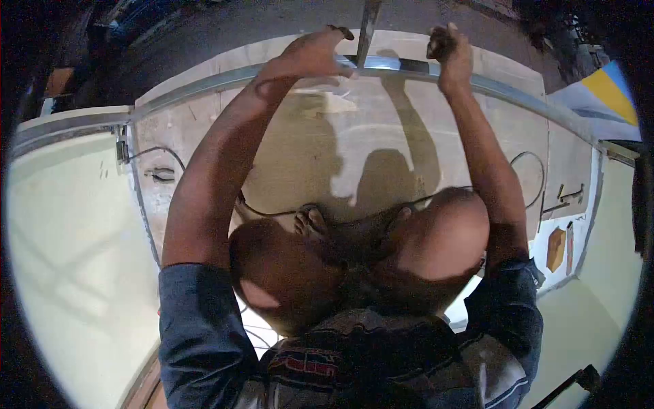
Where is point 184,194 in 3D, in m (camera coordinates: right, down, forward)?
(-0.150, -0.012, 0.179)

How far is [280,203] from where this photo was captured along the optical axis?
600 millimetres

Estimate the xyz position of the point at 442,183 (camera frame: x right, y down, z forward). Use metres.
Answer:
(0.348, -0.068, 0.576)

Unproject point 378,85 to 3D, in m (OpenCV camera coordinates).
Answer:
(0.135, -0.331, 0.498)

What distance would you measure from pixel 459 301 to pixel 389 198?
37.2cm

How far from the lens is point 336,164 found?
579 mm

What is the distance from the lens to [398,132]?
54.2 centimetres

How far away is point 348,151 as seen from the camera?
1.874ft

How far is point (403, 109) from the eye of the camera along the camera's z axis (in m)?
0.517

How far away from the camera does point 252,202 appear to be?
60.4 centimetres

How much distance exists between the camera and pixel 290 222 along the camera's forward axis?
61.1 centimetres

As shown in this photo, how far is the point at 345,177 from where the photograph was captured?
58.9cm

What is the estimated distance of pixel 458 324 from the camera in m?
0.227
